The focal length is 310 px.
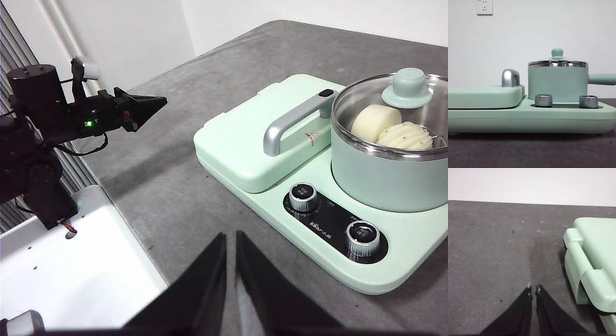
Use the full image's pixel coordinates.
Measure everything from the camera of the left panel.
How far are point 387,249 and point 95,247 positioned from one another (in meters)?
0.404

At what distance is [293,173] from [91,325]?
0.326 metres

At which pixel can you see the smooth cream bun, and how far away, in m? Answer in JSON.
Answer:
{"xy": [374, 121], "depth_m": 0.379}

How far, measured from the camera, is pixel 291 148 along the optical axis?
433 mm

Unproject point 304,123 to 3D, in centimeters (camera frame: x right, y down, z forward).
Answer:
(10.6, -6.2, 44.6)

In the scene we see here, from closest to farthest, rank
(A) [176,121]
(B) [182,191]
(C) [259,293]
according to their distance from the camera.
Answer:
(C) [259,293], (B) [182,191], (A) [176,121]

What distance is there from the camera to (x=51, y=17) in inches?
49.14

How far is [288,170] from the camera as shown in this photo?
435 mm

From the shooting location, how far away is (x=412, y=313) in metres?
0.330

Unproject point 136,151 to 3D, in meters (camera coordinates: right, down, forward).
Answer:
(-0.196, -0.034, 0.662)

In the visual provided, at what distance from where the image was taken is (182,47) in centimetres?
159.4

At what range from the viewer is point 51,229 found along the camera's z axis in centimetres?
53.8

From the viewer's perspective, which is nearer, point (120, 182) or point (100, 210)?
point (100, 210)

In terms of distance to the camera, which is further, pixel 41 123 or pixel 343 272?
pixel 41 123

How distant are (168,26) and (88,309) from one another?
1389mm

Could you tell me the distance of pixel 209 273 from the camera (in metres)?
0.089

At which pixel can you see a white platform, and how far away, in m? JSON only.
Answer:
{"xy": [78, 281], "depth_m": 0.449}

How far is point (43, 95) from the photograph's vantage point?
41.6 centimetres

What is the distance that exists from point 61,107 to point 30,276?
0.258m
